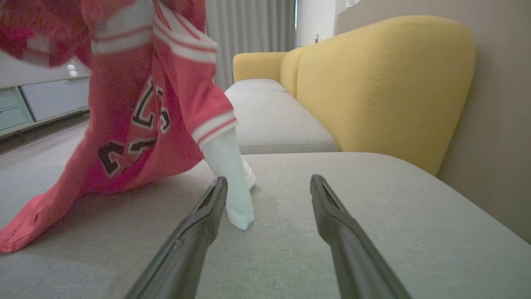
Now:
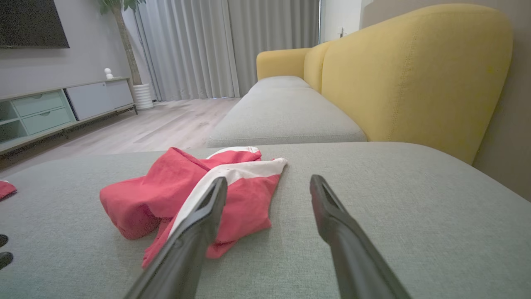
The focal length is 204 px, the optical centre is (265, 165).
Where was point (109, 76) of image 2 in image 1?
[73, 73]
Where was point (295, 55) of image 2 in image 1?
[272, 58]
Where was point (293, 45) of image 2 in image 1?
[270, 48]
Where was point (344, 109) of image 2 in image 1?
[318, 115]
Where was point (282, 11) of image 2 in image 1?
[259, 14]
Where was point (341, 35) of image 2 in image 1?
[316, 40]
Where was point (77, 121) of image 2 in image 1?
[34, 122]
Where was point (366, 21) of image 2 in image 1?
[339, 28]
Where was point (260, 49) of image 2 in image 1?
[237, 51]
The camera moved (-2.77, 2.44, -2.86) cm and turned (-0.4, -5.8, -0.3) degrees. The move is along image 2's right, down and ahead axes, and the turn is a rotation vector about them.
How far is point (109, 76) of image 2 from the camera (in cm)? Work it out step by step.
In image 1: (73, 73)
Lens distortion: too large to triangulate
Depth: about 263.9 cm
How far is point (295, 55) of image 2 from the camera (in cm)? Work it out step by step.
In image 1: (272, 58)
Lens distortion: small
Without the rotation = (272, 58) rotated by (0.4, 5.8, 0.3) degrees = (293, 55)
Shift in x = 293 - 295 = -2 px, too small to triangulate
Depth: about 259.4 cm
